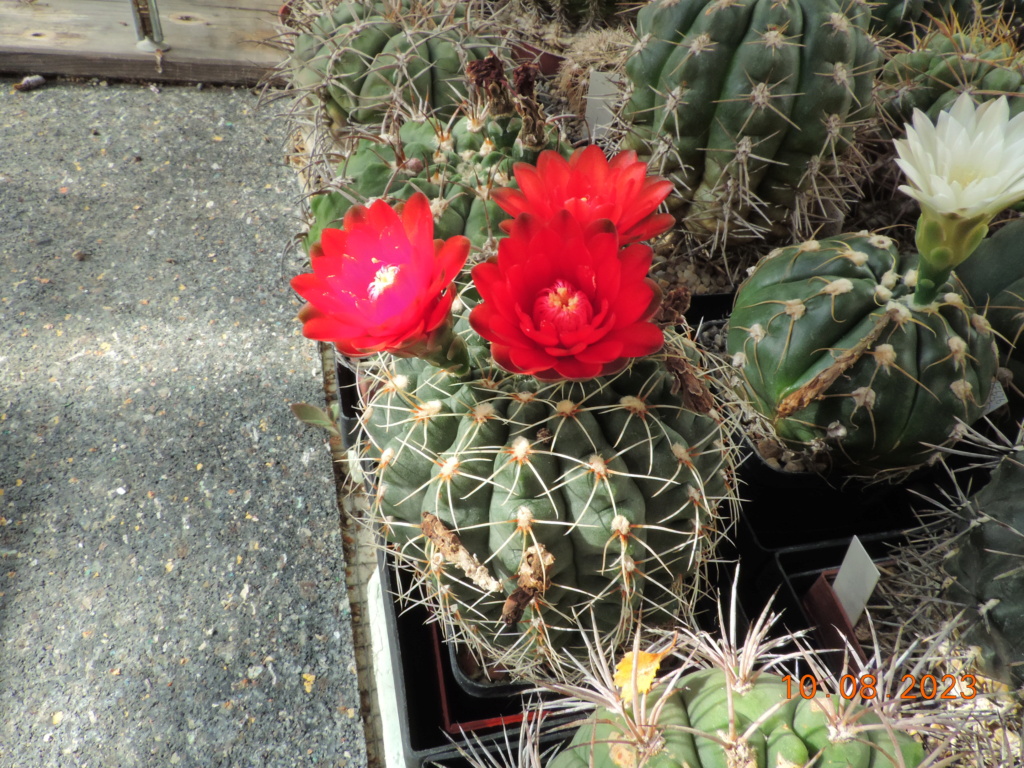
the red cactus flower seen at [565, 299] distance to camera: 25.8 cm
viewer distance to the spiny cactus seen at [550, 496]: 29.1 cm
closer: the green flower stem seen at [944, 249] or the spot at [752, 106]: the green flower stem seen at [944, 249]
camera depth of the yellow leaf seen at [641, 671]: 28.4 cm
